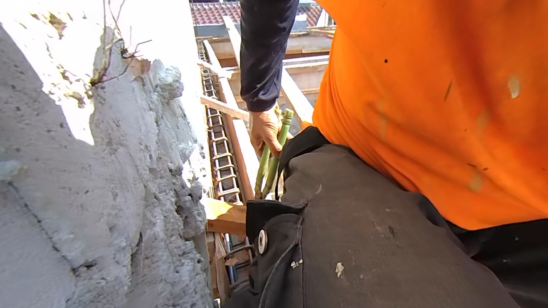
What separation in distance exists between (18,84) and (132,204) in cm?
9.1

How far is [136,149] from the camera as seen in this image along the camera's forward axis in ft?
0.59

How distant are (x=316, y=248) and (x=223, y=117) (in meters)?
1.17

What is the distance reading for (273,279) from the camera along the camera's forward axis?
0.14 m

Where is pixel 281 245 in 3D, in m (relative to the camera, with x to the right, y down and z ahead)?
(0.005, 0.063, 0.164)

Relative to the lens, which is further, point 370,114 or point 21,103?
point 370,114

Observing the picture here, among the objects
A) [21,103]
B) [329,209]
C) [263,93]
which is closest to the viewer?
[21,103]

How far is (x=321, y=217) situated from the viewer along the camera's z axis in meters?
0.17

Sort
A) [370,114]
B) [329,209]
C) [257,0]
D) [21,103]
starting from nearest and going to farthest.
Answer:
[21,103]
[329,209]
[370,114]
[257,0]

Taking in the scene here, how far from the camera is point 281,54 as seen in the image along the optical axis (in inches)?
17.04

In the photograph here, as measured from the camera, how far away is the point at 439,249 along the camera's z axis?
128 millimetres

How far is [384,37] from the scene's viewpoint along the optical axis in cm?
14.4

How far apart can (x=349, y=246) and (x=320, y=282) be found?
0.03m

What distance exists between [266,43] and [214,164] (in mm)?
608

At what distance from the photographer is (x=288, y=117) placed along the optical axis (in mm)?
477

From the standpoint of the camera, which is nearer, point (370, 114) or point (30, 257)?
point (30, 257)

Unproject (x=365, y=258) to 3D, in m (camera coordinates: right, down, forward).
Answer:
(0.047, 0.054, 0.124)

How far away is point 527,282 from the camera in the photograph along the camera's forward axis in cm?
23.0

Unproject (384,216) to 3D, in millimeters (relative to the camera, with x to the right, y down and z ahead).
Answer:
(69, 39, 150)

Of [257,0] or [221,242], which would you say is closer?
[257,0]

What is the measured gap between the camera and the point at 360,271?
0.390 ft

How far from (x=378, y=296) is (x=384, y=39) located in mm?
139

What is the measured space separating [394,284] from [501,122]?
0.12m
